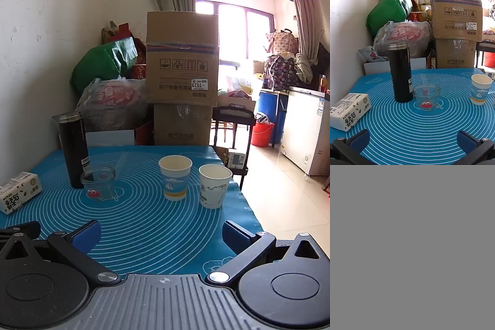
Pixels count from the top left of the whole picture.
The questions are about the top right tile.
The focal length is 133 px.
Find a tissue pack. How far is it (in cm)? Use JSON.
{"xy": [347, 111], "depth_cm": 31.9}
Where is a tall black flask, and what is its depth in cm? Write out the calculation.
Pixel: (400, 74)
Edges: (390, 72), (411, 71)
Apparent size = sqrt((411 - 390)^2 + (72 - 71)^2) = 21 px
True size: about 6.4 cm
Distance from the camera = focal length * true size / apparent size = 133 * 6.4 / 21 = 40.5 cm
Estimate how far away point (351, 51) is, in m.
0.606
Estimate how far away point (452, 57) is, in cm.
73.9
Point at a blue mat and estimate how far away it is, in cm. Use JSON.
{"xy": [414, 136], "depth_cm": 31.1}
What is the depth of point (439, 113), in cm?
37.9
